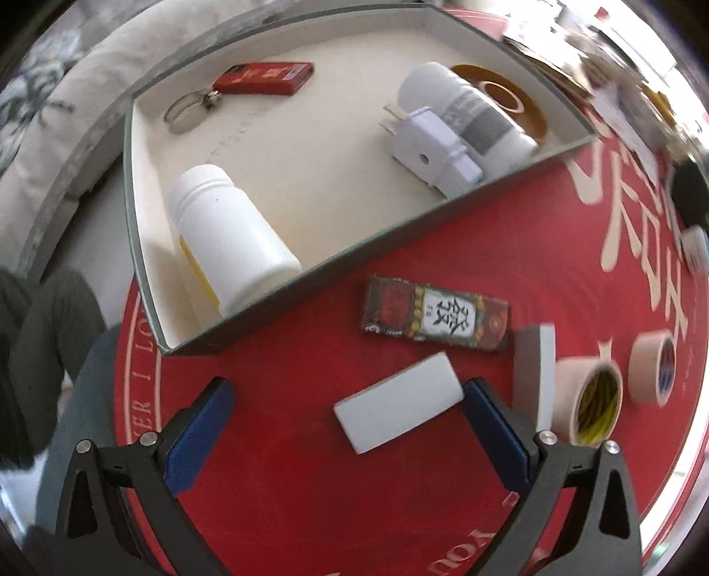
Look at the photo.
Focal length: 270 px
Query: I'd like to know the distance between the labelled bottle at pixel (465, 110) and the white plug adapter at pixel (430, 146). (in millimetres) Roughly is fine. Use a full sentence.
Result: The distance separating the labelled bottle at pixel (465, 110) and the white plug adapter at pixel (430, 146) is roughly 28mm.
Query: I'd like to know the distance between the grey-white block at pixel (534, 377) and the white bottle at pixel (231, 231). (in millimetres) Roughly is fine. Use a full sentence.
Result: The distance separating the grey-white block at pixel (534, 377) and the white bottle at pixel (231, 231) is roughly 131mm.
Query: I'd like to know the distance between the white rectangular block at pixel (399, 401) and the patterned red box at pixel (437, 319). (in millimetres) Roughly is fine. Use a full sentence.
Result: The distance separating the white rectangular block at pixel (399, 401) and the patterned red box at pixel (437, 319) is roughly 35mm.
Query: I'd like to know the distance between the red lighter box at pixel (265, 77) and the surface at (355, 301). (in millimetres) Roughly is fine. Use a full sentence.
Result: The distance separating the red lighter box at pixel (265, 77) and the surface at (355, 301) is roughly 158mm.
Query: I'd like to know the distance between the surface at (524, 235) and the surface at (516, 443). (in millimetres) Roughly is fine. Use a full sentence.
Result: The distance separating the surface at (524, 235) and the surface at (516, 443) is roughly 109mm.
